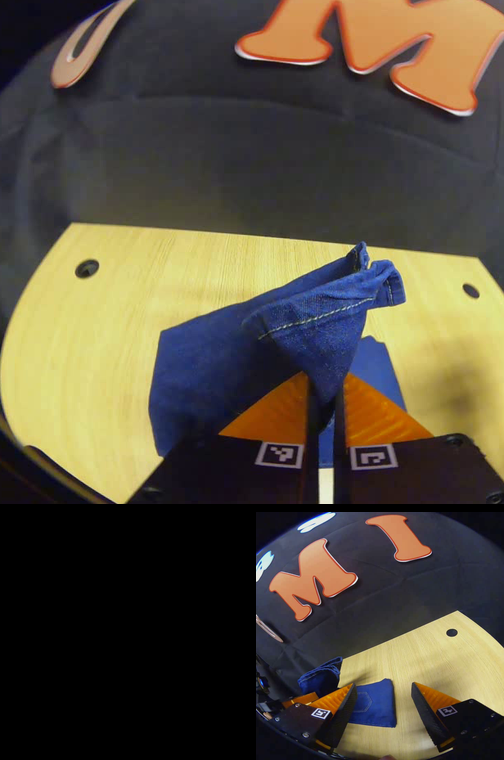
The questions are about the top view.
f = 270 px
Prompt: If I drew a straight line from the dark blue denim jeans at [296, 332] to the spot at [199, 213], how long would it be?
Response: 46.6 cm

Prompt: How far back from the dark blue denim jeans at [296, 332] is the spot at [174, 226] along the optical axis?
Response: 47.0 cm

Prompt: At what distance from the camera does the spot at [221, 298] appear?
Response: 45.8 cm

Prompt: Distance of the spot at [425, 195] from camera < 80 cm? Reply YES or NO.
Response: YES

